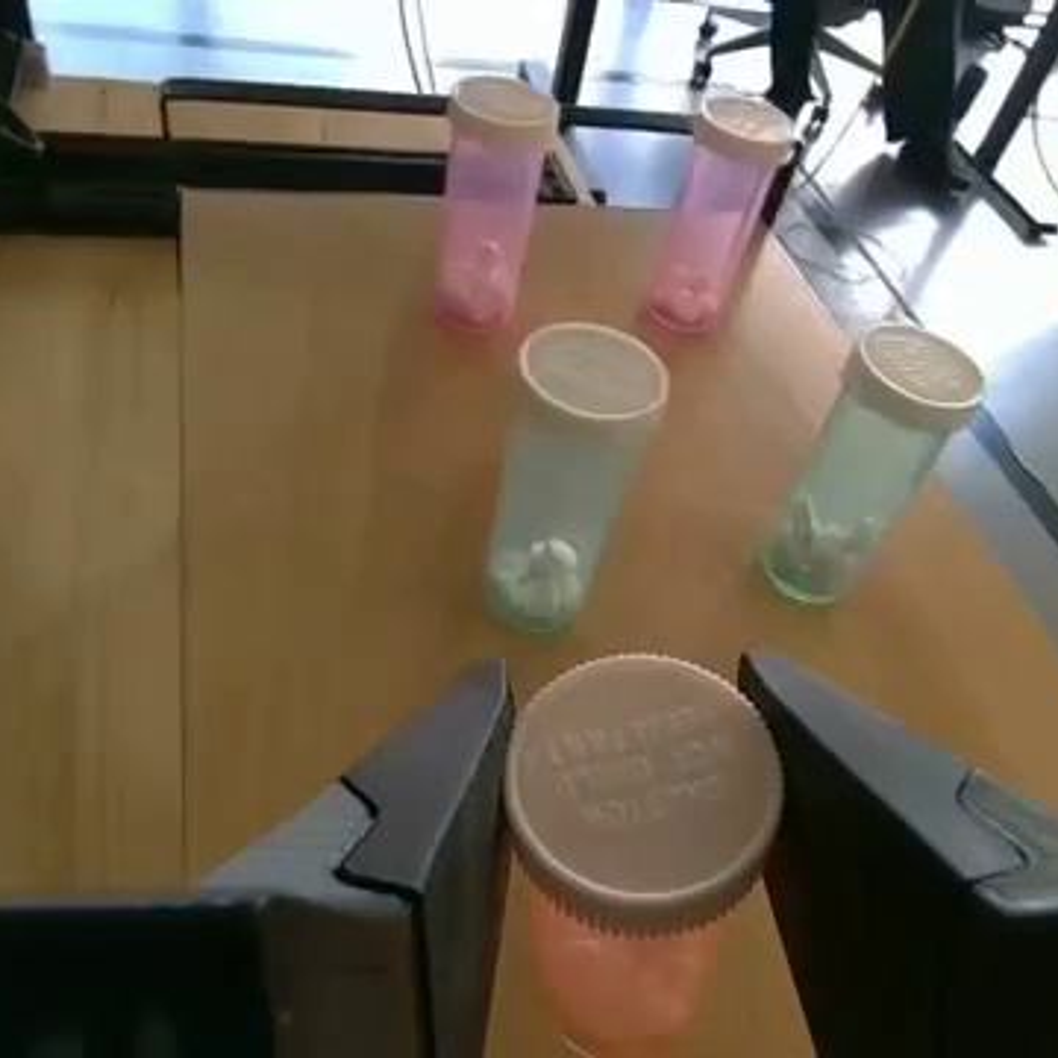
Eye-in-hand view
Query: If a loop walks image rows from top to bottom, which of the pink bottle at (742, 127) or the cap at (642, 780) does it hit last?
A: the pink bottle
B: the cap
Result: B
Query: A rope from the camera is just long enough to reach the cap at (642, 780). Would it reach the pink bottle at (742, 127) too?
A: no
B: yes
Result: A
